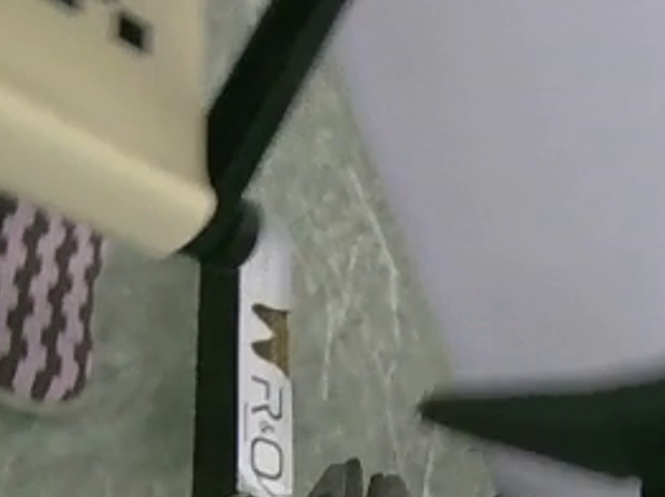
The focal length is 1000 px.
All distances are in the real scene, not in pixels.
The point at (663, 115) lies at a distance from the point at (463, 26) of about one hundred eighty-nine millimetres.
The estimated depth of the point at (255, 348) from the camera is five hundred ninety-nine millimetres.
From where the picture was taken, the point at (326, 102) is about eight hundred fifty-four millimetres away.
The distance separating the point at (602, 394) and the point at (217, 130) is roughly one hundred forty-eight millimetres.
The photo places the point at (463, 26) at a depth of eight hundred sixty-eight millimetres.
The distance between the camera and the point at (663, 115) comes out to seven hundred eighty-six millimetres.
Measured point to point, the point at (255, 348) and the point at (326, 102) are three hundred fifteen millimetres apart.
